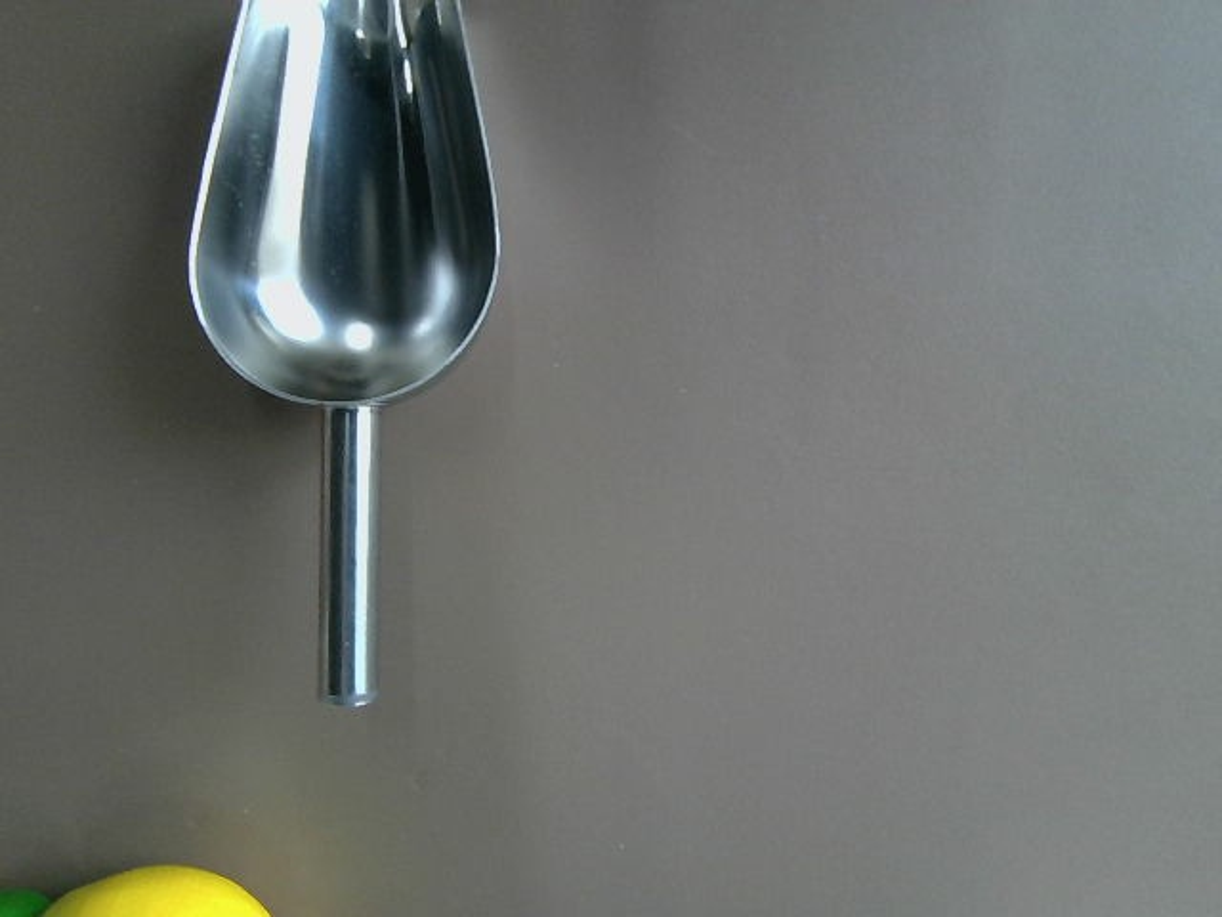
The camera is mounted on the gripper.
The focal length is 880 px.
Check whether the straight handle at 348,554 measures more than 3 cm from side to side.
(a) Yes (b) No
(b)
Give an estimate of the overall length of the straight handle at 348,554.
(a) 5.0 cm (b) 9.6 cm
(b)
